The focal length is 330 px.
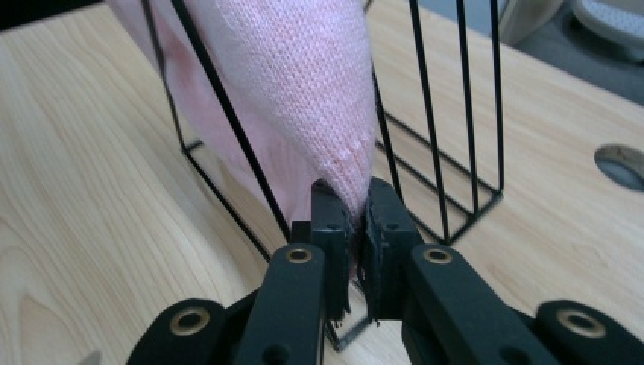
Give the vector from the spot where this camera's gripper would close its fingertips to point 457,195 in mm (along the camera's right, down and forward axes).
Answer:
(91, 3, 128)

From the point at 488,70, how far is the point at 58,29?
0.487 metres

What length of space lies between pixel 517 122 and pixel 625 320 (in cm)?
16.5

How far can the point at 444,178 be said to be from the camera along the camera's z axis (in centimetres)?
25.0

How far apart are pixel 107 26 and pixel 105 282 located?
0.331 m

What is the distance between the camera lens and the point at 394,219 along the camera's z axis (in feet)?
0.262

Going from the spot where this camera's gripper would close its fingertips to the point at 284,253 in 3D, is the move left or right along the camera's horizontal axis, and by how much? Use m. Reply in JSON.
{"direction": "left", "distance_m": 0.017}

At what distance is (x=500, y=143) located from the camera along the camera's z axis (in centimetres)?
22.5

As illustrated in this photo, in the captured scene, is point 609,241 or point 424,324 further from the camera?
point 609,241

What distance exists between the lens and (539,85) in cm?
31.9

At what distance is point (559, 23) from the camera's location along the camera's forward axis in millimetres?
1500

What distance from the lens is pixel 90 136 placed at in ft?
0.919

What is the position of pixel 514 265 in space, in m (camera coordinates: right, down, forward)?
(0.122, 0.053, 0.208)

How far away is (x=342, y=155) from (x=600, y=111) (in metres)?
0.330

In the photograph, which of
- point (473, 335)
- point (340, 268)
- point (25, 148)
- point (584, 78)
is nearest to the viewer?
point (473, 335)

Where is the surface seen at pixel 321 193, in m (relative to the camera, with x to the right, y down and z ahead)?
(0.000, 0.003, 0.094)

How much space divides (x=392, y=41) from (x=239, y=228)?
0.270 m

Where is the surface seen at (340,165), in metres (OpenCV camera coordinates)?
(0.005, -0.004, 0.085)

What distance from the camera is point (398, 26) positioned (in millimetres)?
385

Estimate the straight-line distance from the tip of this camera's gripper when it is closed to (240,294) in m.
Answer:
0.119

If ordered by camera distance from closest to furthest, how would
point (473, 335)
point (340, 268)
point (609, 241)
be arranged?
point (473, 335), point (340, 268), point (609, 241)

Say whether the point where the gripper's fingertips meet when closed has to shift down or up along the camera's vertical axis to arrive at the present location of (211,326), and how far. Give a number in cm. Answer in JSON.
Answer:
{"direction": "down", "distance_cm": 1.7}

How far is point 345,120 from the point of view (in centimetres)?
8.1

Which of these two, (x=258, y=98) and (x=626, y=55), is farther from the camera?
(x=626, y=55)

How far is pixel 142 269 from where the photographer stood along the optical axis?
207 millimetres

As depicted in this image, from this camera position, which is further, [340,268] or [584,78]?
[584,78]

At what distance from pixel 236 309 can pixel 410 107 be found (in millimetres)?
271
